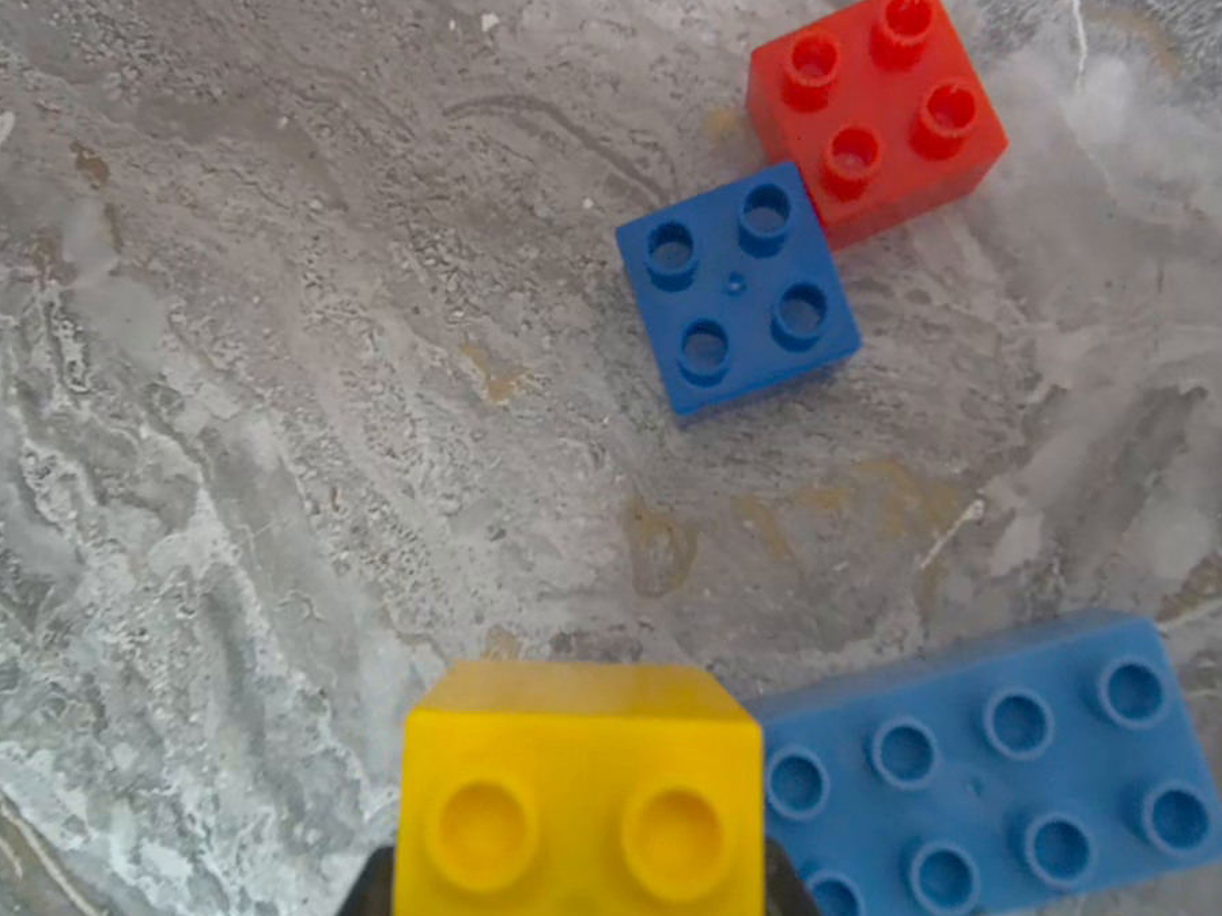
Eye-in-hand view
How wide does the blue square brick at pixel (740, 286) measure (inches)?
approximately 1.3in

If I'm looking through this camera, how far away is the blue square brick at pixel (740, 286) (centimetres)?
approximately 14.8cm

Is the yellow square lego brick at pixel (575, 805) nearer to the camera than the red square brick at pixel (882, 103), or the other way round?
the yellow square lego brick

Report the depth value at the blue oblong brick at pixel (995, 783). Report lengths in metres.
approximately 0.134m

